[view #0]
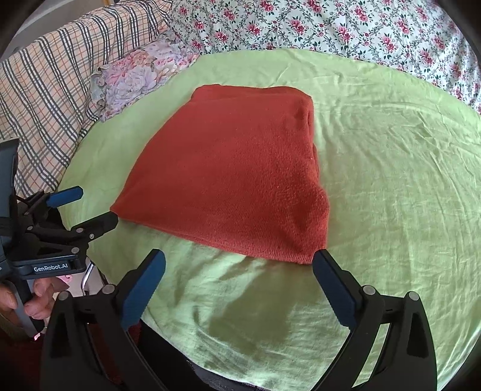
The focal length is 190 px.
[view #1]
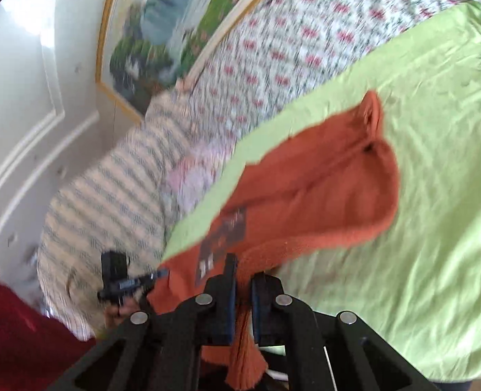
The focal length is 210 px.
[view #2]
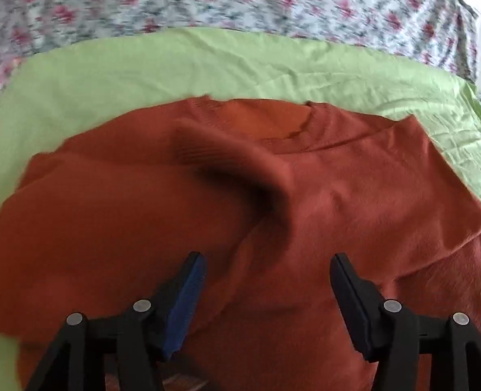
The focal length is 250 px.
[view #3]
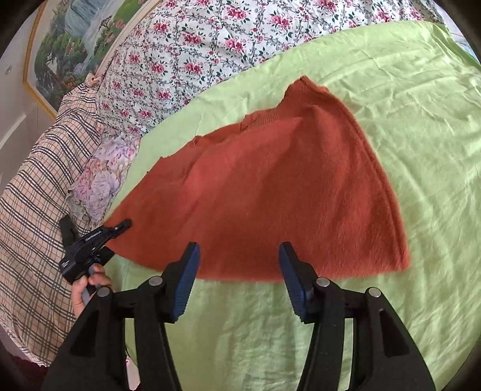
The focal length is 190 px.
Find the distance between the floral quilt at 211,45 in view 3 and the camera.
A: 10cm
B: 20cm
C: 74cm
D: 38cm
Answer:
D
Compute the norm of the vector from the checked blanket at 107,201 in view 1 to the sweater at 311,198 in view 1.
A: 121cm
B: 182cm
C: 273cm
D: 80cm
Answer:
D
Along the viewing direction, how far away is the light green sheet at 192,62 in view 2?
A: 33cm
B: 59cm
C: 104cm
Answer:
A
